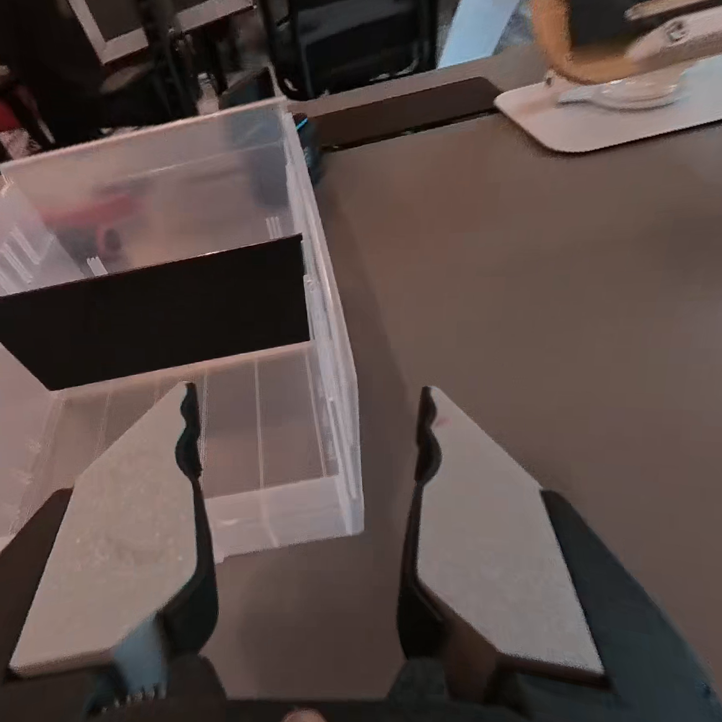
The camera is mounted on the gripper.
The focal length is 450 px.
The direct distance between the surface at (x=187, y=607) and the surface at (x=503, y=521) works out to 6 centimeters.
The camera sees the black divider at (x=152, y=321) at a depth of 26 centimeters.
The camera sees the desk at (x=584, y=326) at a depth of 30 centimeters.
The range from the camera to the surface at (x=682, y=604) is 18 centimeters.
